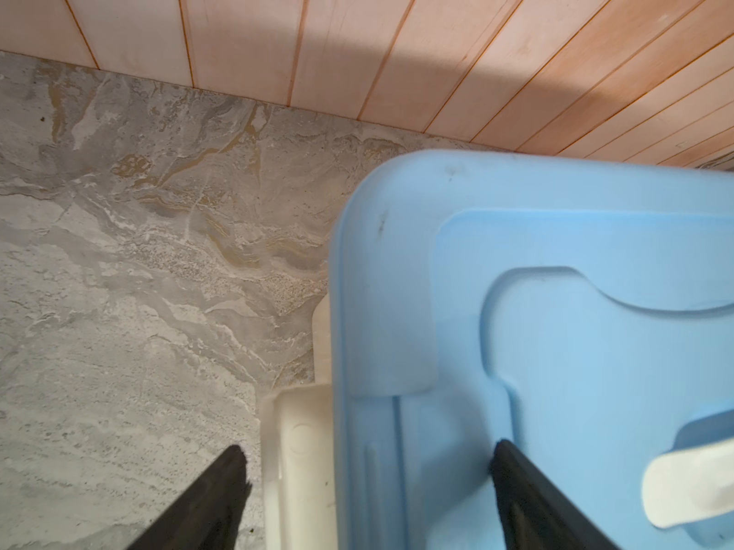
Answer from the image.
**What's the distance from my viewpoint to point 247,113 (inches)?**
10.9in

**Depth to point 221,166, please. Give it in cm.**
26.1cm

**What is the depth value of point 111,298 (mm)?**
217mm

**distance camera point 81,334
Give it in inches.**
8.2in

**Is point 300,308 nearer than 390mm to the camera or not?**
yes

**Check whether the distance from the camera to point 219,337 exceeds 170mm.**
yes

